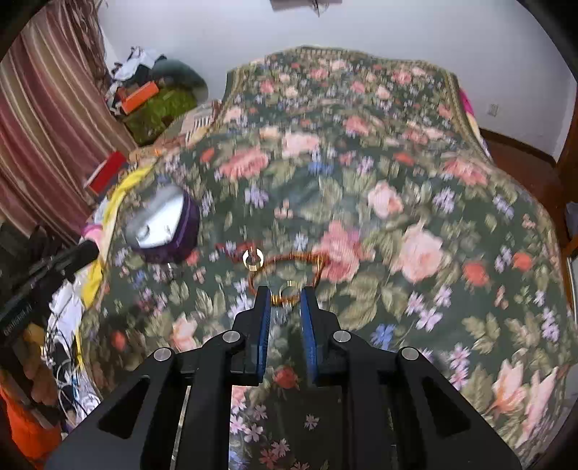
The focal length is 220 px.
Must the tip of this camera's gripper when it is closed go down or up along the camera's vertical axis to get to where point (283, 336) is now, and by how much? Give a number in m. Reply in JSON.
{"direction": "down", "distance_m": 0.039}

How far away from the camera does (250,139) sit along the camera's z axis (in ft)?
0.922

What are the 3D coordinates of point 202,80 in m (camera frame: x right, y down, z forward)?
(-0.589, -1.184, 1.279)

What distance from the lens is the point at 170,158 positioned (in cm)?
34.3

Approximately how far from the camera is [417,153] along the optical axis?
22.9 cm

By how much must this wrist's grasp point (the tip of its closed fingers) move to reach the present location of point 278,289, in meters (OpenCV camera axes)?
(-0.004, 0.006, 0.058)

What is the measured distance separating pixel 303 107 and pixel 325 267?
1.449 ft

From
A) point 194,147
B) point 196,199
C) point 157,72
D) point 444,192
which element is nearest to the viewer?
point 444,192

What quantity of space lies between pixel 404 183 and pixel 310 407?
0.204 m

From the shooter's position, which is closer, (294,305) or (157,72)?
(294,305)

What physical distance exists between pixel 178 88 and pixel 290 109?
1359 millimetres

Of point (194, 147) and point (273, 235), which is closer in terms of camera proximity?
point (273, 235)

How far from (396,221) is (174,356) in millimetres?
184

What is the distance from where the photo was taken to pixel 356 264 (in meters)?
0.169

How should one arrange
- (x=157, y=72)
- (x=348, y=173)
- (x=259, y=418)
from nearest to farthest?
(x=259, y=418)
(x=348, y=173)
(x=157, y=72)

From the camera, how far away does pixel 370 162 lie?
0.202 meters

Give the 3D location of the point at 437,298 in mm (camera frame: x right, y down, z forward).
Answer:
(96, 37, 110)

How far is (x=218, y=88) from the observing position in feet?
4.474

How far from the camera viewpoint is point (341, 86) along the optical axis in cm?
47.0

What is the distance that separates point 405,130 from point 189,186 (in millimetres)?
441

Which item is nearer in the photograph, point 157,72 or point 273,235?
point 273,235

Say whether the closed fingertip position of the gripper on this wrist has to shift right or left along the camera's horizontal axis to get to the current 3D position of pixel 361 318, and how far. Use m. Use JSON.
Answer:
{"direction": "right", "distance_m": 0.052}

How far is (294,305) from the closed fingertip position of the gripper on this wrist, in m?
0.048

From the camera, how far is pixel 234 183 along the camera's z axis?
0.239 metres

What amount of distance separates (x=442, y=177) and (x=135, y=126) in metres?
1.842

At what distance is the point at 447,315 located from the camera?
9.9cm

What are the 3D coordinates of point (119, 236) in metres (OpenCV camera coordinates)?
(-0.250, -0.003, 0.279)
